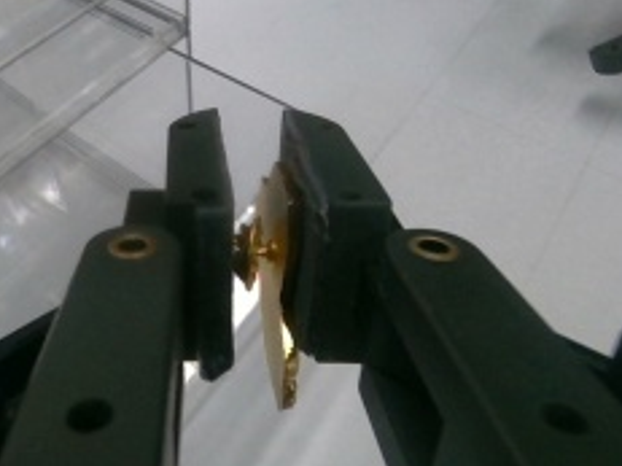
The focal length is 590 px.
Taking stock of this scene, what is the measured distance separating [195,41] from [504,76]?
0.620 feet

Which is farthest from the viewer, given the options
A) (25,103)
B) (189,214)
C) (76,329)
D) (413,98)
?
(413,98)

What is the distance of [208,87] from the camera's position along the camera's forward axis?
1.103 ft

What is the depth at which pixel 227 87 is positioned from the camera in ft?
1.108

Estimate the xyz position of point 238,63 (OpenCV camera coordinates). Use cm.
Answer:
(-4.5, -10.3, 35.1)

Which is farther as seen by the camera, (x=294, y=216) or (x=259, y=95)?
(x=259, y=95)

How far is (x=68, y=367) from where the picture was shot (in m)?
0.058

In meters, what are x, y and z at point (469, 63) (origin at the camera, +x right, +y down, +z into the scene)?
(0.094, -0.104, 0.373)

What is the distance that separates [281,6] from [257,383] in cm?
26.0

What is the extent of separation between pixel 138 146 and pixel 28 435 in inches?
10.68

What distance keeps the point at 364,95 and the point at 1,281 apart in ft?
0.727

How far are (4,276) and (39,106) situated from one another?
11.2 centimetres

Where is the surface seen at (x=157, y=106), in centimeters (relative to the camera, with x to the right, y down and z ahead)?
(-8.8, -7.3, 32.4)

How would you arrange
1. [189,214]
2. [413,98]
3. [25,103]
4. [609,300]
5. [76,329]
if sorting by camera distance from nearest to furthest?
[76,329], [189,214], [609,300], [25,103], [413,98]

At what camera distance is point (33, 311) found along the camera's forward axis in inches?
9.52

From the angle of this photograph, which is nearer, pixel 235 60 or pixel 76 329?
pixel 76 329

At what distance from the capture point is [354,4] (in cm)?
39.9

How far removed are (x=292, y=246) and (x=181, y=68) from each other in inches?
10.91

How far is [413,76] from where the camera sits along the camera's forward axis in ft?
1.185

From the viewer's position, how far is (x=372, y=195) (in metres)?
0.090

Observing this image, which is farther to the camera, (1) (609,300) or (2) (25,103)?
(2) (25,103)

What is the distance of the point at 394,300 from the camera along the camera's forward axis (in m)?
0.081

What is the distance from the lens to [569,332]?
274 mm
